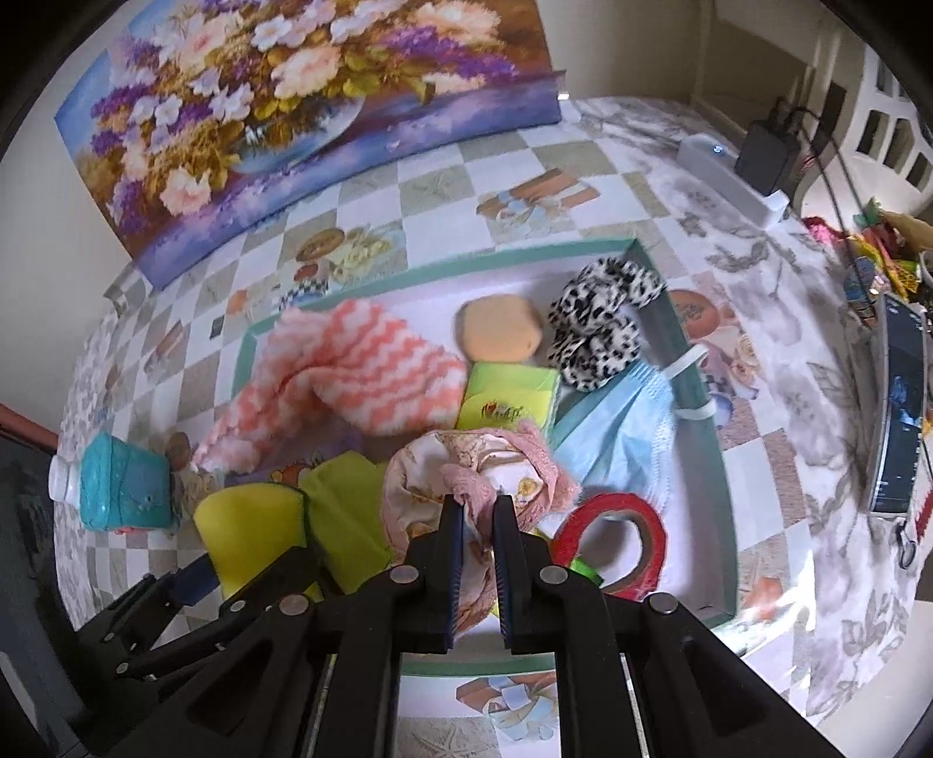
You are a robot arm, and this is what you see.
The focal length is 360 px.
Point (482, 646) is 0 mm above the tabletop.
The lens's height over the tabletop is 199 mm.
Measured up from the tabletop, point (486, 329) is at 17 mm.
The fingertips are 66 mm off the tabletop.
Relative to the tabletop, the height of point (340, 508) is 45 mm.
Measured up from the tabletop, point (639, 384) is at 29 mm.
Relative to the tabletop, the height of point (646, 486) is 25 mm.
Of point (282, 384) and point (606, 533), point (282, 384) is higher.
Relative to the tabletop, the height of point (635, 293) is 43 mm.
